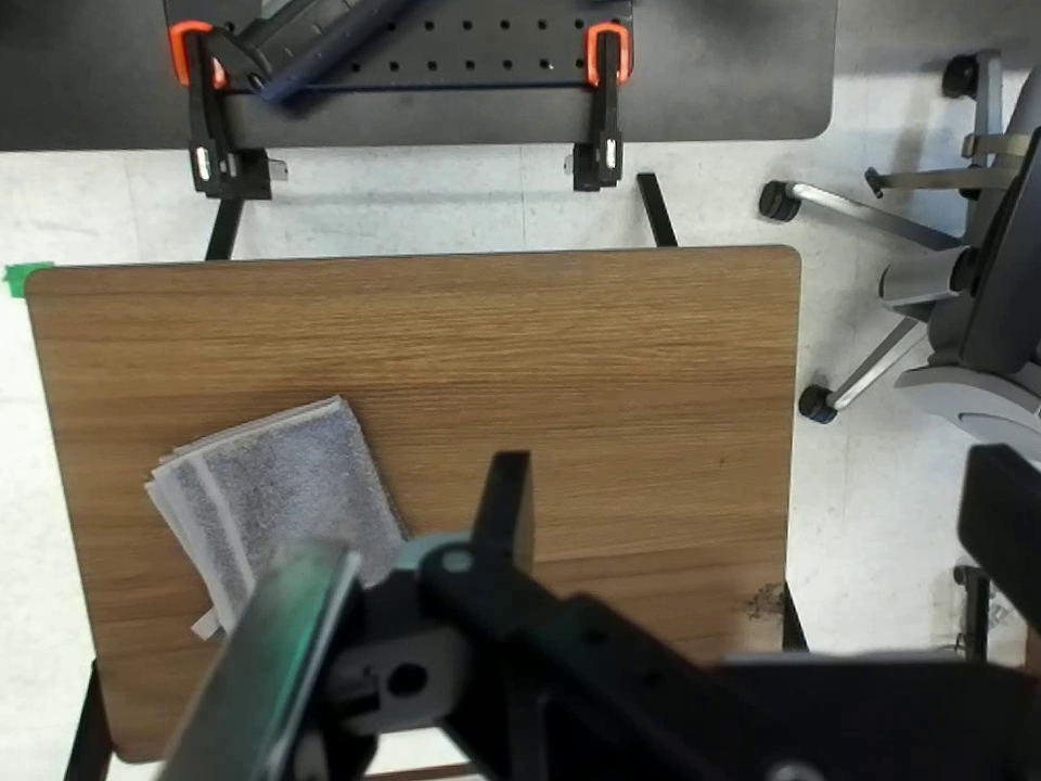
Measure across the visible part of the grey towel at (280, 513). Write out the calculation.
True span ≈ 16.7 cm
Opposite edges: (183, 547), (379, 479)
Span in the image = √((379 - 183)² + (547 - 479)²) = 207 px
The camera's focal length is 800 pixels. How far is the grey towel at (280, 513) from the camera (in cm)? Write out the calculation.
Distance = focal length × true span / span in the image = 800 × 16.7 / 207 = 64.5 cm
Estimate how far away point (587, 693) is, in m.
0.082
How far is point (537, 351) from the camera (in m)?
0.675
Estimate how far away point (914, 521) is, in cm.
156.2
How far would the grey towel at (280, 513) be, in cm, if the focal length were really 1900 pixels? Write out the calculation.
Distance = focal length × true span / span in the image = 1900 × 16.7 / 207 = 153.3 cm
